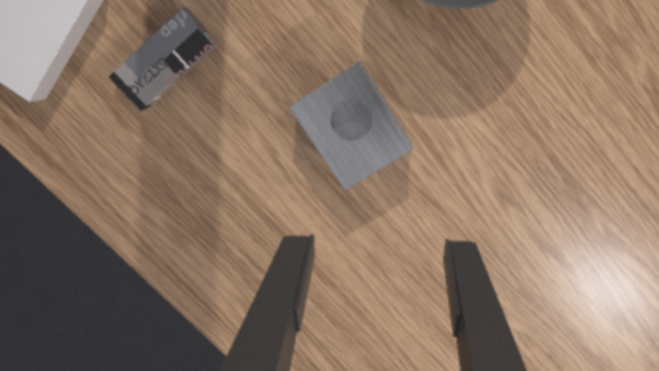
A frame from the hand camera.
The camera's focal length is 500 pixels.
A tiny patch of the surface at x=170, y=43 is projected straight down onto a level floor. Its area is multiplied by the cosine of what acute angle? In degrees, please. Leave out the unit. 0
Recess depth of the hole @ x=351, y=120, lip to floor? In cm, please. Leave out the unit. 1.2
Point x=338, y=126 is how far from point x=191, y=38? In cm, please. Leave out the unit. 11.4
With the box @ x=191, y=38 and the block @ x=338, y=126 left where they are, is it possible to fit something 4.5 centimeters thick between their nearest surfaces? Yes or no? Yes
